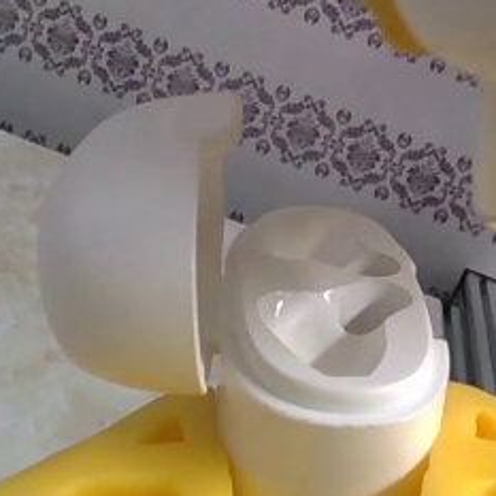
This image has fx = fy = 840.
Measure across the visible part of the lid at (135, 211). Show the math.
Actual size ≈ 2.6 cm
Edges: (113, 379), (150, 102)
Apparent size = √((150 - 113)² + (379 - 102)²) = 279 px
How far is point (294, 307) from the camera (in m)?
0.076
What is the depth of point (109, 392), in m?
0.482
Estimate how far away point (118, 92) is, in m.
0.783
